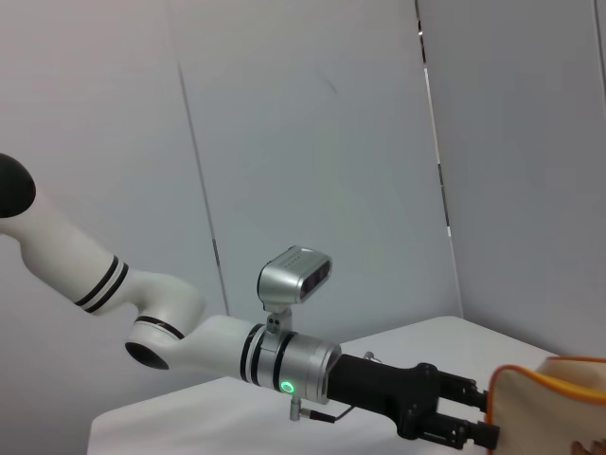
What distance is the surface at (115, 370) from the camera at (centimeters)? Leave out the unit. 86.4
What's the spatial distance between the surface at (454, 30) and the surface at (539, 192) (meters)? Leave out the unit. 0.299
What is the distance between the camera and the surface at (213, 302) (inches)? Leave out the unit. 36.4
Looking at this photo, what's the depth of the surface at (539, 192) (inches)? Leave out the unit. 31.6
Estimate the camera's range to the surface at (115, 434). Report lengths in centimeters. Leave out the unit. 75.8
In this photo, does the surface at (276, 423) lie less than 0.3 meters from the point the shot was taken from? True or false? false
